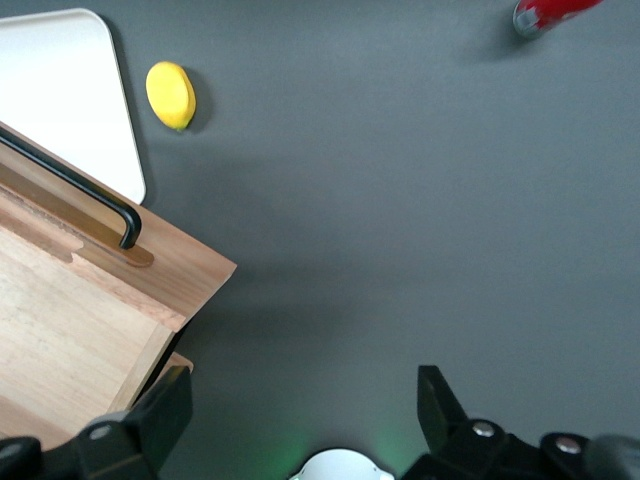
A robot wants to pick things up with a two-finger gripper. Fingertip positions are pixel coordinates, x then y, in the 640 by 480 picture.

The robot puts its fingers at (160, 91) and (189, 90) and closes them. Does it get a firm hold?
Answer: No

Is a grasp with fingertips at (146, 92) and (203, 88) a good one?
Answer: Yes

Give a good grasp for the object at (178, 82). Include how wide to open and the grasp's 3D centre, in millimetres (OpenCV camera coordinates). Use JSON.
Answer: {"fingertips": [[159, 122], [192, 67]], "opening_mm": 88, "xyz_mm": [-202, -197, 520]}

